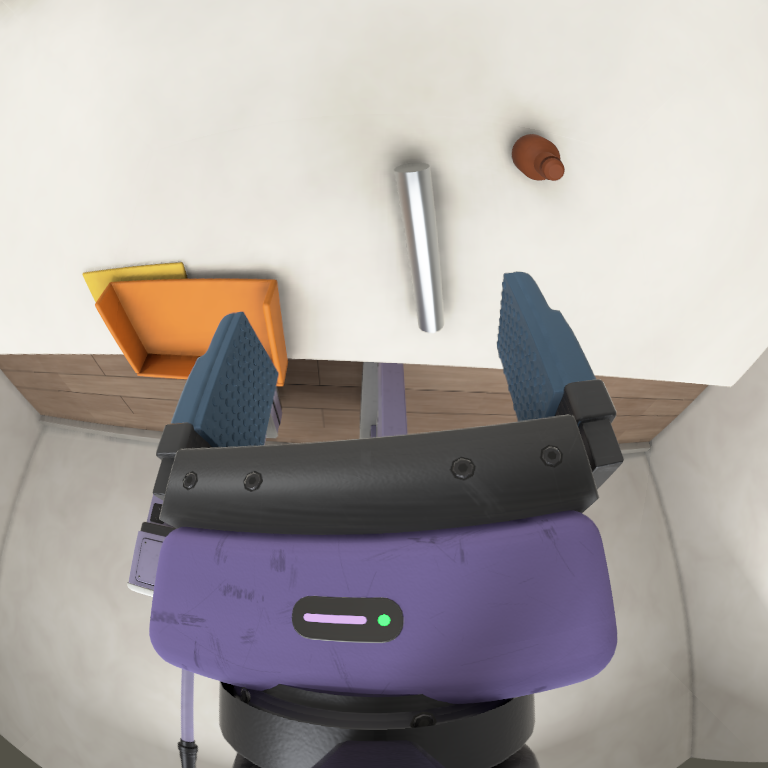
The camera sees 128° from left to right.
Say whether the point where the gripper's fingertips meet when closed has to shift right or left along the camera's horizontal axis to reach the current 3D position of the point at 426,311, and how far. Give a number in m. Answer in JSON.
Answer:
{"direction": "right", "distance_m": 0.032}

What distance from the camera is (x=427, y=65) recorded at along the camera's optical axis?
12.2 centimetres

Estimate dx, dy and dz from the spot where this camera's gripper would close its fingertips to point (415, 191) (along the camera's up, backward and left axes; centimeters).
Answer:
(8.2, -3.6, -2.0)

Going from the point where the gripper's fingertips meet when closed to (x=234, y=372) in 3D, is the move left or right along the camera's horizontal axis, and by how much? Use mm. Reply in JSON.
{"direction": "left", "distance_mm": 48}

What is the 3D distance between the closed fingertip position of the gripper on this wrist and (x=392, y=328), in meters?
0.145

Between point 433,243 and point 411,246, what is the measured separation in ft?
0.044

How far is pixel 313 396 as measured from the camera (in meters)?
1.554

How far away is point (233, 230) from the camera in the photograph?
0.648ft

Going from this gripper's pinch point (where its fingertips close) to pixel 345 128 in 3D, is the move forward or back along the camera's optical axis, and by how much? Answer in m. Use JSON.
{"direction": "forward", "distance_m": 0.022}

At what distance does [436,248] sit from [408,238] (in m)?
0.019

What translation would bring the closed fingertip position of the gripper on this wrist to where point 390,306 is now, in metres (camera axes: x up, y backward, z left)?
(0.037, -0.125, -0.008)

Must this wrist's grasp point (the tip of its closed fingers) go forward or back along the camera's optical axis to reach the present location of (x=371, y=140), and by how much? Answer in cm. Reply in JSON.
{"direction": "forward", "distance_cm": 2.8}

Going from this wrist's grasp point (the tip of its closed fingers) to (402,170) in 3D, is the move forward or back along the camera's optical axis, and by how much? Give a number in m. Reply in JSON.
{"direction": "forward", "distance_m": 0.031}

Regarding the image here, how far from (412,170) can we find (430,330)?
0.118 meters

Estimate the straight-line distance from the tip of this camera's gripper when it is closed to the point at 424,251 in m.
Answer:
0.092

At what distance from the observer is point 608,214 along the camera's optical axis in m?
0.183

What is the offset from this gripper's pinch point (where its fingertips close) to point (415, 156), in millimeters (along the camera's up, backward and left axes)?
(107, -36, -21)

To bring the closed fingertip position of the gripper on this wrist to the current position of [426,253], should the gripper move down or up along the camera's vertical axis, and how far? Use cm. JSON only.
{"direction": "up", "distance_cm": 5.7}

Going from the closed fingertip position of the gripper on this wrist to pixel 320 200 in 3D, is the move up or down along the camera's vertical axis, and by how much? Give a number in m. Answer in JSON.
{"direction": "up", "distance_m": 0.090}

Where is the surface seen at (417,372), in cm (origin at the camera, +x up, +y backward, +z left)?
(4.8, -143.0, -14.0)
